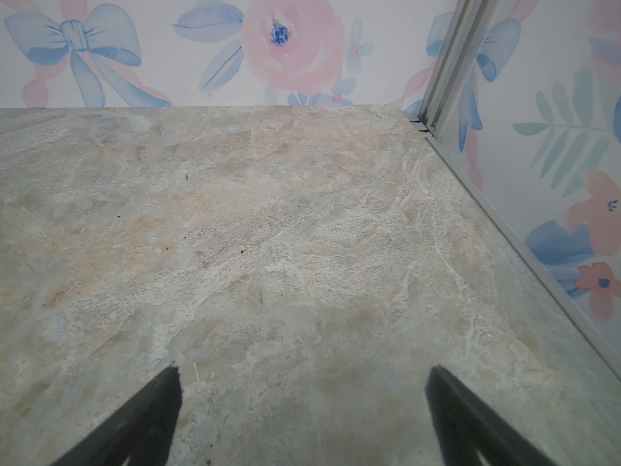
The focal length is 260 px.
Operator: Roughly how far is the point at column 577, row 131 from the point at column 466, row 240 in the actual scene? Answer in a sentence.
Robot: Taking depth into account, the point at column 577, row 131 and the point at column 466, row 240 are 148mm apart.
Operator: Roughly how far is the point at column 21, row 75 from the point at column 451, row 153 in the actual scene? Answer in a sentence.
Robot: Taking depth into account, the point at column 21, row 75 and the point at column 451, row 153 are 614mm apart.
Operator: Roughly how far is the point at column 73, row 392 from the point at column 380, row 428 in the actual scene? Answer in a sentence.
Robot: Taking depth into account, the point at column 73, row 392 and the point at column 380, row 428 are 182mm apart.
